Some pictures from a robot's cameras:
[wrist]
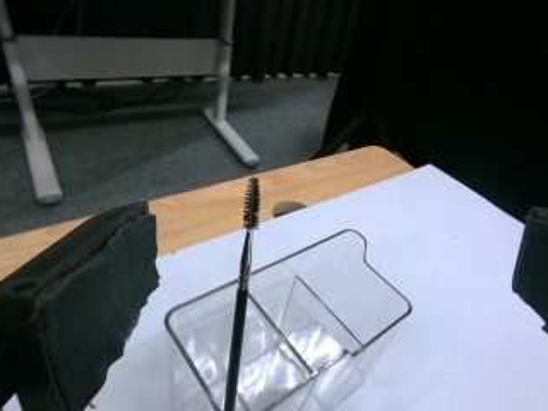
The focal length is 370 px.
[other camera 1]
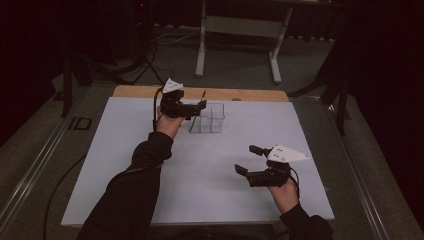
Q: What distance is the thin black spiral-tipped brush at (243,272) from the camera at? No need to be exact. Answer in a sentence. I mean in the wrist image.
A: The camera sees the thin black spiral-tipped brush at (243,272) at a depth of 20 cm.
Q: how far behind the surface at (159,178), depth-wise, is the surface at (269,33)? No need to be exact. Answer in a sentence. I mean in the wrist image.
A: The depth offset of the surface at (269,33) relative to the surface at (159,178) is 69 cm.
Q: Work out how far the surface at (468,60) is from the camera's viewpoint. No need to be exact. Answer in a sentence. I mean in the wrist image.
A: The range from the camera to the surface at (468,60) is 110 cm.
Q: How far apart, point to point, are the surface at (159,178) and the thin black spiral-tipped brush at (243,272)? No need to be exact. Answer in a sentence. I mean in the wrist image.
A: The straight-line distance between the surface at (159,178) and the thin black spiral-tipped brush at (243,272) is 132 cm.
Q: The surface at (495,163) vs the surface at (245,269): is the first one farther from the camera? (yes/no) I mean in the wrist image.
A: Yes.
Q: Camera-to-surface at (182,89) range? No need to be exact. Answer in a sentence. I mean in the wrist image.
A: The surface at (182,89) has a depth from the camera of 206 cm.
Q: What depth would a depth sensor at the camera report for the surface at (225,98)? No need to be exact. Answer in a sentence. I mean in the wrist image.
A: The surface at (225,98) appears at a camera distance of 172 cm.
